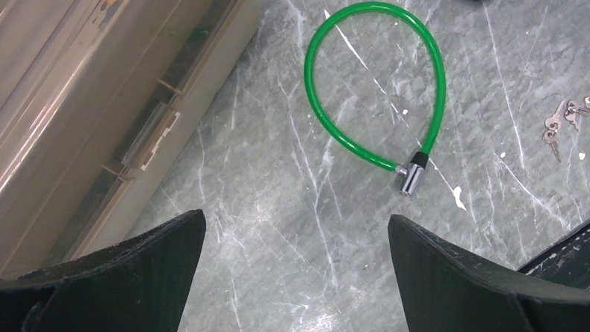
Input: How far is the key at pixel x=550, y=136 beyond where the jaws currently end, along the gripper axis?
Options: 9.5 inches | 17.2 inches
Output: 9.5 inches
Input: How far to the left or right of where the gripper is pointing is the key at pixel x=550, y=136?
Options: right by 12.9 inches | left by 12.9 inches
Output: right by 12.9 inches
